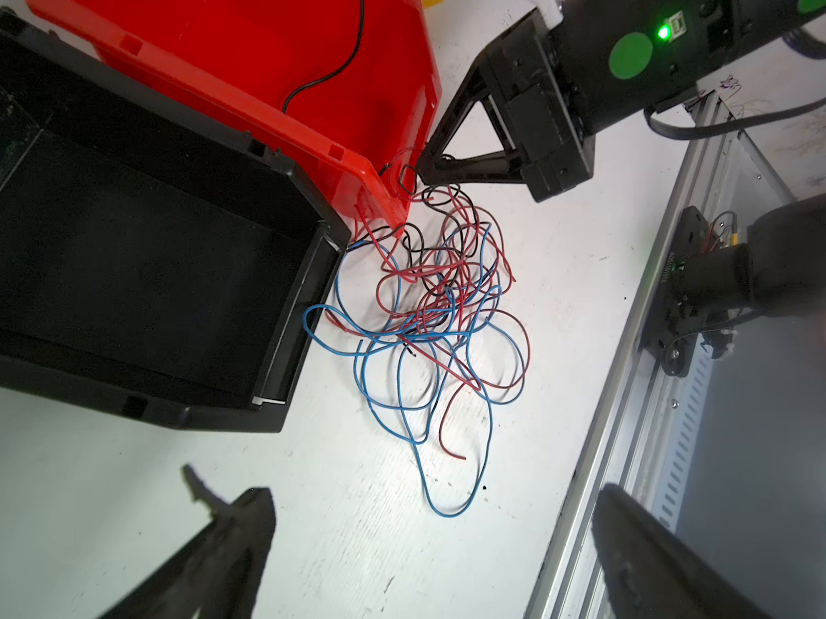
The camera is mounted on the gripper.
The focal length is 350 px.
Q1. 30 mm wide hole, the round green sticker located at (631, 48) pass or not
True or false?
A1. true

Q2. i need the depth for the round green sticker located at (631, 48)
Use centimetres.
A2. The camera is 14.8 cm from the round green sticker located at (631, 48).

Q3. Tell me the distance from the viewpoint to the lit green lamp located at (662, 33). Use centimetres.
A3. Roughly 14.2 cm.

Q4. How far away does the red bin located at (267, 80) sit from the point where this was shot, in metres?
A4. Around 0.242 m.

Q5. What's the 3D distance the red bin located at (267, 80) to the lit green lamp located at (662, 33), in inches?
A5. Best guess: 9.3 in.

